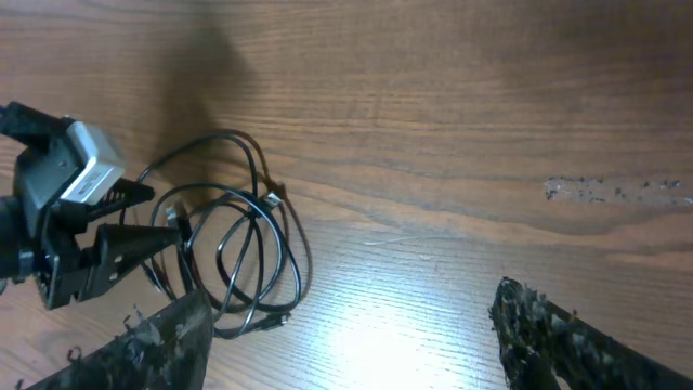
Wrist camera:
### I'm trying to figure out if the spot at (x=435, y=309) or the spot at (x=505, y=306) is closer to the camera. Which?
spot at (x=505, y=306)

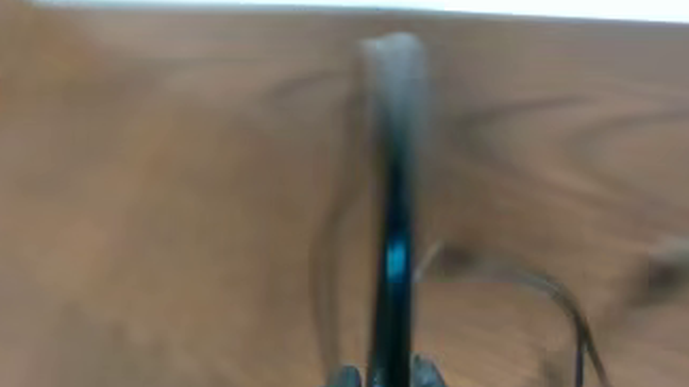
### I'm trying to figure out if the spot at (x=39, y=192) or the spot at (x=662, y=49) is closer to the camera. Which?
spot at (x=662, y=49)

